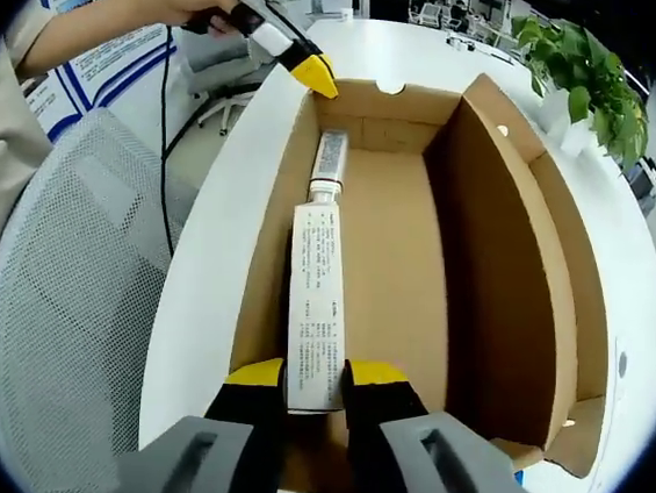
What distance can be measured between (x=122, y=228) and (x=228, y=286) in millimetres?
140

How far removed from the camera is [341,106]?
0.714ft

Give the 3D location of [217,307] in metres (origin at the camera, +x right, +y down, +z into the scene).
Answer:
(-0.091, 0.050, 0.183)

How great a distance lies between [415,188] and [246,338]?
8.17 inches

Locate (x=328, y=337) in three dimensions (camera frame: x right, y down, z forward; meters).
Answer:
(0.000, 0.043, 0.110)

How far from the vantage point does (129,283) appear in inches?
7.93

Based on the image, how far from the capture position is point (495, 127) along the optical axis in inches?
7.77

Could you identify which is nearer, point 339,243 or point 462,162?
point 339,243

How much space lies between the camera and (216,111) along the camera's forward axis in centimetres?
160.6

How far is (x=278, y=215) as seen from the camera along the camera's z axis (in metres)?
0.139

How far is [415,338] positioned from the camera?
6.47 inches

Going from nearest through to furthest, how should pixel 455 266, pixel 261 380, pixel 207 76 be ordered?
pixel 261 380, pixel 455 266, pixel 207 76

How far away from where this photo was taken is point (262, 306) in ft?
0.395

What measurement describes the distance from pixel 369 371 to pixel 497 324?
0.326 feet

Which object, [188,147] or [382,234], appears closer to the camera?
[382,234]

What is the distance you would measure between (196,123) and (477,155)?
2.235m

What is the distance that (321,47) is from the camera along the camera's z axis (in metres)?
0.528

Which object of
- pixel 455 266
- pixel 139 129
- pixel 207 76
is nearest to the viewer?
pixel 455 266

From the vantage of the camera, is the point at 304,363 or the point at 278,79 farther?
the point at 278,79

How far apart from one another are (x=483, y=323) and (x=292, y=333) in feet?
0.433

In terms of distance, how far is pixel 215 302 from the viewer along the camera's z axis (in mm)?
185

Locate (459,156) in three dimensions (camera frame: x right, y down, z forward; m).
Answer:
(0.126, -0.086, 0.200)

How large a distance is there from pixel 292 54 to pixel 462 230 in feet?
0.695
